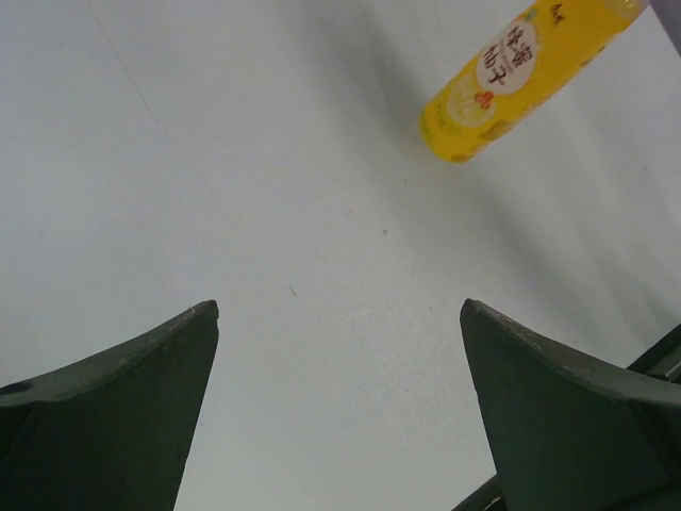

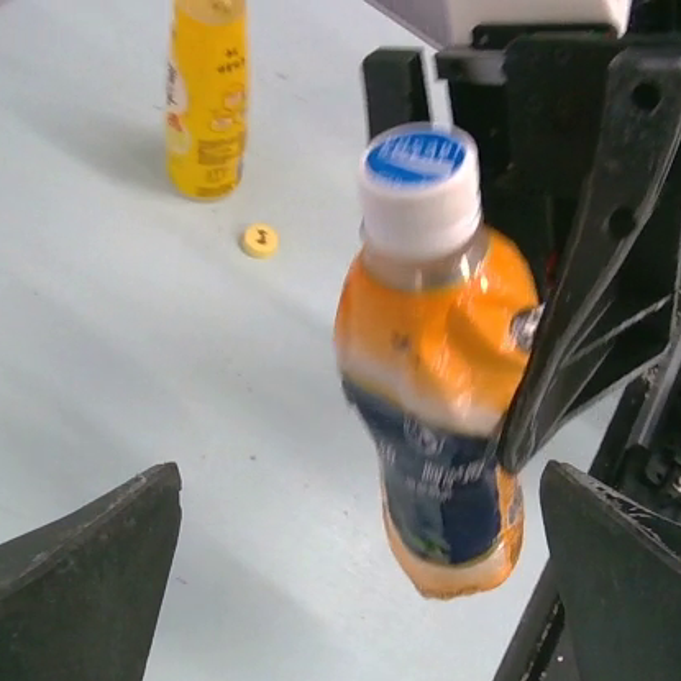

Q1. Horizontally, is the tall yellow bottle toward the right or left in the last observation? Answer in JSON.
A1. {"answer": "left"}

